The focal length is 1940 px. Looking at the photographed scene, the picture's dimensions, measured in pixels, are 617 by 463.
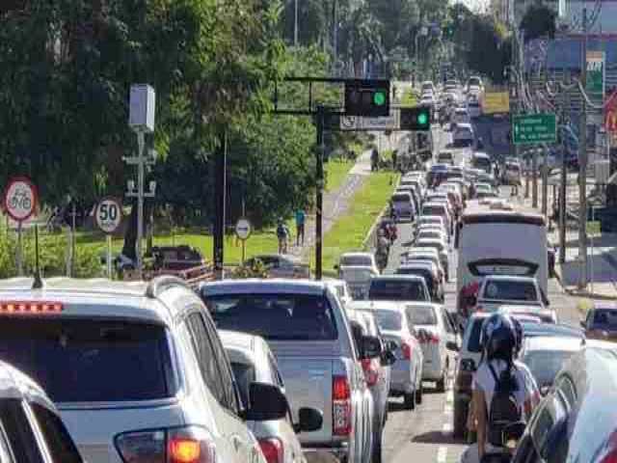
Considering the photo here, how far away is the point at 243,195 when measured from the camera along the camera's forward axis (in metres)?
62.9

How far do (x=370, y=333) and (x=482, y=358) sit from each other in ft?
24.1

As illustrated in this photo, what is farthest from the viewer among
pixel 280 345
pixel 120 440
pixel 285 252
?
pixel 285 252

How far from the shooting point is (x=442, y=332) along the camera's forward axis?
109 feet

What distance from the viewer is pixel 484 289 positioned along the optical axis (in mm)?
41656

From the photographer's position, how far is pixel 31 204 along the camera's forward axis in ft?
83.8

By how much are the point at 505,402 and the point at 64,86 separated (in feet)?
63.2

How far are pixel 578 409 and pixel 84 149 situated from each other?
26.3 meters

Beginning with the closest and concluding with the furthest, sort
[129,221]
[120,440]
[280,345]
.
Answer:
[120,440]
[280,345]
[129,221]

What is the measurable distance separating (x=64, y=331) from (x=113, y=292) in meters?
0.47

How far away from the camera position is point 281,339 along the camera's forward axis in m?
15.4

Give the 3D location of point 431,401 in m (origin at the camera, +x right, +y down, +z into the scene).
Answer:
(2.00, 2.77, 31.64)

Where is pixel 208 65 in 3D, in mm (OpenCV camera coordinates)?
(-1755, -2925, 34188)

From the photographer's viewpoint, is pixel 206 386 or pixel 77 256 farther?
pixel 77 256

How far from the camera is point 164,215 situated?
6494cm

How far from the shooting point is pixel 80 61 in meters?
31.7

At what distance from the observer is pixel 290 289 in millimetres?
15836

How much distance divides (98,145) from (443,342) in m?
6.69

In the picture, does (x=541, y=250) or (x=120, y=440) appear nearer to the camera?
(x=120, y=440)

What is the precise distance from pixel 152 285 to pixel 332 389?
6.05 meters

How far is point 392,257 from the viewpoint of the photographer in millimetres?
76750

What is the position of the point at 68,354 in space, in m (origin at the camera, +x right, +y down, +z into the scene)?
(-1.01, 0.52, 8.21)

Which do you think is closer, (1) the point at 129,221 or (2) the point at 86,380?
(2) the point at 86,380
